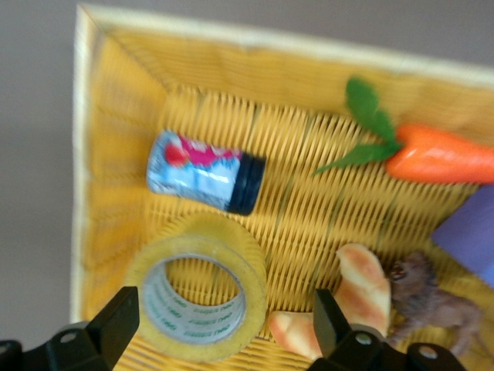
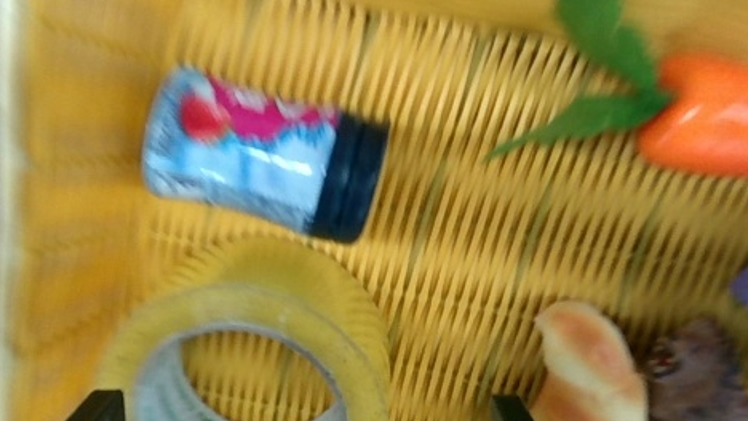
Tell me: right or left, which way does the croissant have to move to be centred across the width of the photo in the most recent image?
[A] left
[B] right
[A] left
